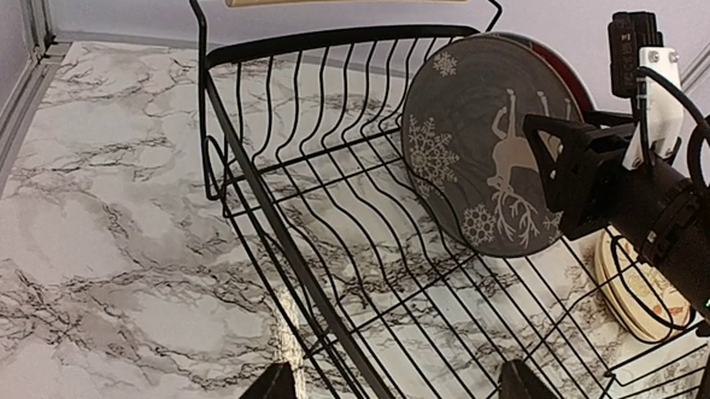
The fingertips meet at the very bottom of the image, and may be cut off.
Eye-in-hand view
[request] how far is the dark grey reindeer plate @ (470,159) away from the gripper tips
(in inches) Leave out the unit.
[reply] 12.8
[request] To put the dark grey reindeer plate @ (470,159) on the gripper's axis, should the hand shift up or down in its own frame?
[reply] down
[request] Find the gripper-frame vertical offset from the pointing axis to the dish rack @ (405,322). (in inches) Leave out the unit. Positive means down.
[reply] 7.2
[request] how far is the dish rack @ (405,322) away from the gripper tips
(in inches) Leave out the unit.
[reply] 10.8
